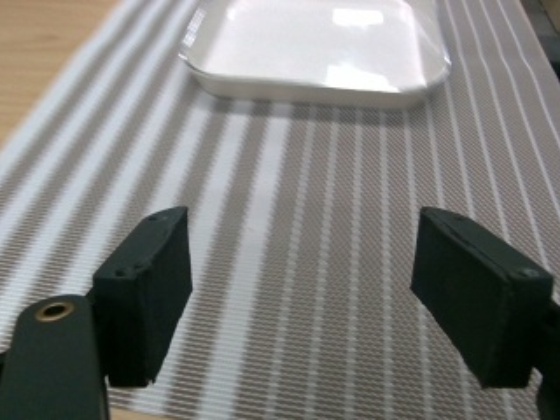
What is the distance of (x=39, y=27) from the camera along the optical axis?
0.278m

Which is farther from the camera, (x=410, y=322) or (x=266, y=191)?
(x=266, y=191)

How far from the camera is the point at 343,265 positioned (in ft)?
0.518

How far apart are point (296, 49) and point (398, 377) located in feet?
0.666

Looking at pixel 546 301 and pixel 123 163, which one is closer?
pixel 546 301

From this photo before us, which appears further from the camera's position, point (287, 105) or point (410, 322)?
point (287, 105)

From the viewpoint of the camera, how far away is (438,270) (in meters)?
0.087

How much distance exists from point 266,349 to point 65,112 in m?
0.180

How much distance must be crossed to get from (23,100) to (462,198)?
0.252 meters

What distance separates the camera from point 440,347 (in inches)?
5.41

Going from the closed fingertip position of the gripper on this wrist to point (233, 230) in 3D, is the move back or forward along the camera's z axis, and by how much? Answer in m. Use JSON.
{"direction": "forward", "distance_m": 0.056}

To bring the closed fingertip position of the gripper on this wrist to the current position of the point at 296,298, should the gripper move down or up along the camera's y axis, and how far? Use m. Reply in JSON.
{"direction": "down", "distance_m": 0.028}

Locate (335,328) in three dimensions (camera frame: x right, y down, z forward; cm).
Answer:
(2.0, 4.4, 14.2)

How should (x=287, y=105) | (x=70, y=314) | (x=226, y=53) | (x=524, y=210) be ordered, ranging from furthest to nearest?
(x=226, y=53), (x=287, y=105), (x=524, y=210), (x=70, y=314)

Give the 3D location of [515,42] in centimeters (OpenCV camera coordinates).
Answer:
(15.8, -11.2, 25.7)

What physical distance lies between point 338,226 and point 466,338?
9.4 cm

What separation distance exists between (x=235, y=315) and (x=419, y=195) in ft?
0.331

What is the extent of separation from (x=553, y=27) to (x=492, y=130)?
1860 mm

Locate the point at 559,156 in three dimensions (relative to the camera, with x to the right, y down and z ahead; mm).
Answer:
(141, -27, 194)

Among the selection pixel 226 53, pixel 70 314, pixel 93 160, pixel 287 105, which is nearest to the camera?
pixel 70 314

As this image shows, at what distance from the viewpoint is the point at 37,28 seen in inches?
10.84

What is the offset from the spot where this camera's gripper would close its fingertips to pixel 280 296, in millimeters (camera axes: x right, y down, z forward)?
(-6, 28, 37)

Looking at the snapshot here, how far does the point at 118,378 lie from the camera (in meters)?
0.072

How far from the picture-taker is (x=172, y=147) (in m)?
0.200

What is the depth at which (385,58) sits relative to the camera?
0.241 m

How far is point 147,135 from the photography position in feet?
0.674

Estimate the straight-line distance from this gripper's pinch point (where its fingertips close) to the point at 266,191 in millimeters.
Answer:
72
